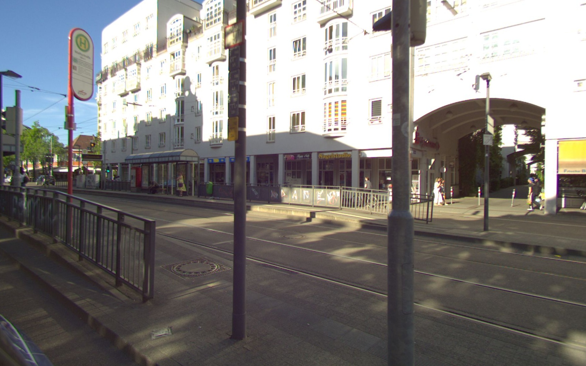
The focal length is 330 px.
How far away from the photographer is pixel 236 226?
429 inches

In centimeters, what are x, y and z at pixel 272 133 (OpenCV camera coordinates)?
(-166, -389, 2664)

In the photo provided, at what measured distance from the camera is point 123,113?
145 feet

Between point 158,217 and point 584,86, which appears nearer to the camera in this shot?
point 158,217

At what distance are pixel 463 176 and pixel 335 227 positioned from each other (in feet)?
71.3

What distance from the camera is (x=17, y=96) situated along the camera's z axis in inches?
347

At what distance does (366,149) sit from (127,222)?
15.1 meters

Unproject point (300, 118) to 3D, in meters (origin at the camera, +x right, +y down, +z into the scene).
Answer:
(0.59, -4.84, 25.21)

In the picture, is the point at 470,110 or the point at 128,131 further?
the point at 128,131

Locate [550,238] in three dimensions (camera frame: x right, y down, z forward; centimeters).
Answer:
(657, 139, 869)

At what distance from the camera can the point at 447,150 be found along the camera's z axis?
26255 mm

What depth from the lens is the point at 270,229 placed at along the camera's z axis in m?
10.4

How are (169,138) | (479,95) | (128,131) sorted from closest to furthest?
1. (479,95)
2. (169,138)
3. (128,131)

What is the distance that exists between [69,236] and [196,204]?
11.2 metres

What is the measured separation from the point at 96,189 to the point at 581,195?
36810 millimetres

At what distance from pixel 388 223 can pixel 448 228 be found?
1740mm

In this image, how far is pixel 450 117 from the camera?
68.3 ft

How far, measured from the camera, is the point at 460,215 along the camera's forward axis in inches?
638

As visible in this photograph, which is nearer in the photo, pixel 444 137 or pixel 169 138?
pixel 444 137

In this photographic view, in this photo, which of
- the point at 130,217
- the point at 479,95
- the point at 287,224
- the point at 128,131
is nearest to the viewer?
the point at 287,224

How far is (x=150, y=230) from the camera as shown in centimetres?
974

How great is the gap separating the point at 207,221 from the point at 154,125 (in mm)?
31411

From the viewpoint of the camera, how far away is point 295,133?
1002 inches
